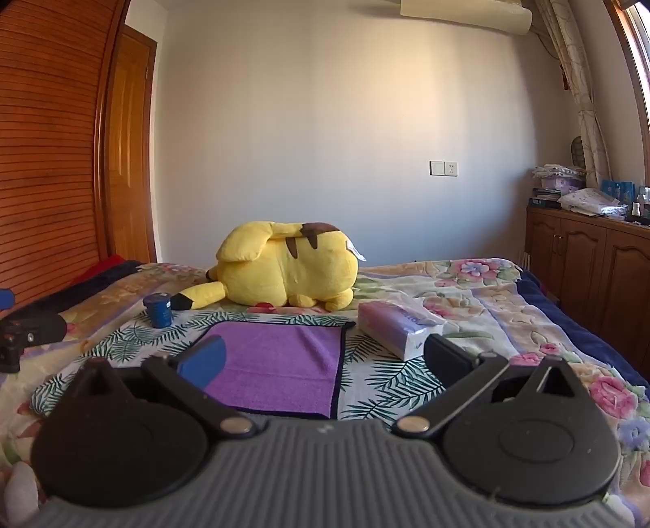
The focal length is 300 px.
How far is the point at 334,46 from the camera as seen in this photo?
150.1 cm

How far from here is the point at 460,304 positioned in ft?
2.46

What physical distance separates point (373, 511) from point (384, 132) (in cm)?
181.9

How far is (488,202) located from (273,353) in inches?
65.23

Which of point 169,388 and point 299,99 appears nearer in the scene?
point 169,388

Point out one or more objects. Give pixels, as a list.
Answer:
- wooden cabinet (588, 260)

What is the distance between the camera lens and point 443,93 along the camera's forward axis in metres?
1.51

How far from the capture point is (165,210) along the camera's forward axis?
6.199ft

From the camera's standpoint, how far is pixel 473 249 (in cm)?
171.6

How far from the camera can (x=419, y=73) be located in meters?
1.49

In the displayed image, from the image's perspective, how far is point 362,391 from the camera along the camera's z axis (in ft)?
1.34

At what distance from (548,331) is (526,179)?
1.44 m

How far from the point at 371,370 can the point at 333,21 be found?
78.62 inches

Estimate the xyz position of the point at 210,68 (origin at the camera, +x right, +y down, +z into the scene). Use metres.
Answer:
(-0.785, -1.342, 1.600)

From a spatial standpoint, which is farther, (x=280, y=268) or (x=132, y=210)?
(x=132, y=210)

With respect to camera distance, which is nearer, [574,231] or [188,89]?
[574,231]

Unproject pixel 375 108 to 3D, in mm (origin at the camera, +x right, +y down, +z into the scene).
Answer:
(286, -937, 1589)

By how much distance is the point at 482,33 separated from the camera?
1.34 m
